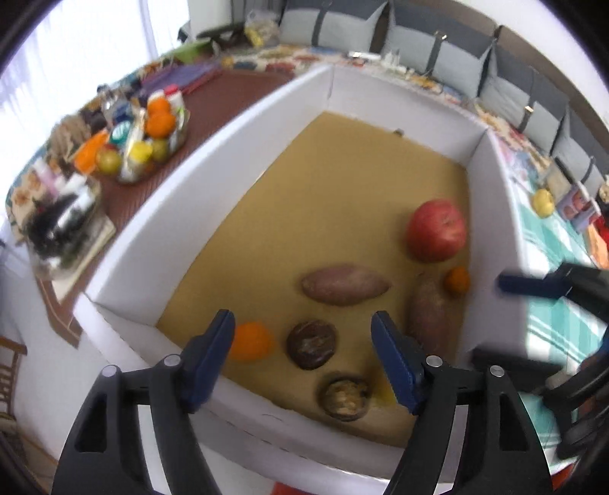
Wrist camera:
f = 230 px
> How far off is the larger orange at x=249, y=340 from whoever took this picture (mm)?
176
> Where in the image do you see the white box, and how far from the camera (in mm)?
x=244, y=126, 204 mm
> Which one is farther, camera-wise: the spot at pixel x=419, y=405 or the small orange at x=456, y=280?
small orange at x=456, y=280
> How far into the scene is the spot at pixel x=270, y=259, counting from the camera (mm)?
233
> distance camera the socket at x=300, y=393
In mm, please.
can't see any socket
